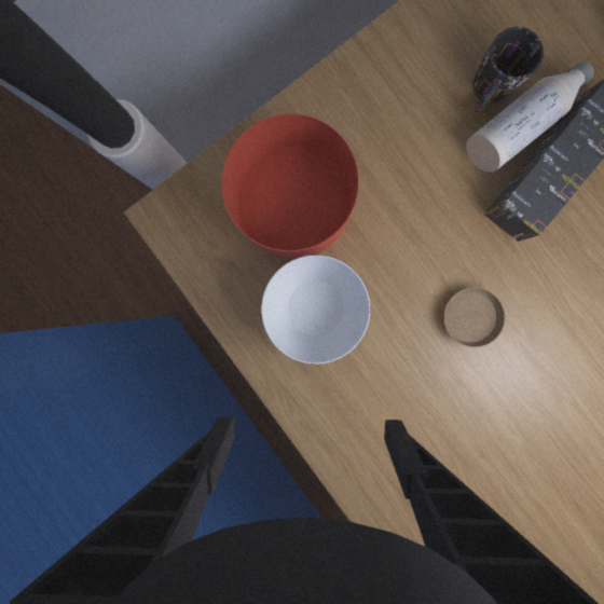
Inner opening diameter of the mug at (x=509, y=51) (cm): 6.4
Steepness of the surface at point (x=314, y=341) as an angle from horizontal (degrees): 56
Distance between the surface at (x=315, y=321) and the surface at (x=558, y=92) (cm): 45.2
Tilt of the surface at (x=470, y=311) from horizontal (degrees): 0
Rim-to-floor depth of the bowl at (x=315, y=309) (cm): 6.7
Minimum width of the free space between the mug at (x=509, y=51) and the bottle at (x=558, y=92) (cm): 1.2
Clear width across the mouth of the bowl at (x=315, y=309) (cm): 14.3
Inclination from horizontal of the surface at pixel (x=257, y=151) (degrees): 88
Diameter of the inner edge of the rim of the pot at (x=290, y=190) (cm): 17.6
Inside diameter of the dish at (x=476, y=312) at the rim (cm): 8.6
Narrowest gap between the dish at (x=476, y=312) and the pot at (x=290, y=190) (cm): 18.9
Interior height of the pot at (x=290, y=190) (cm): 8.7
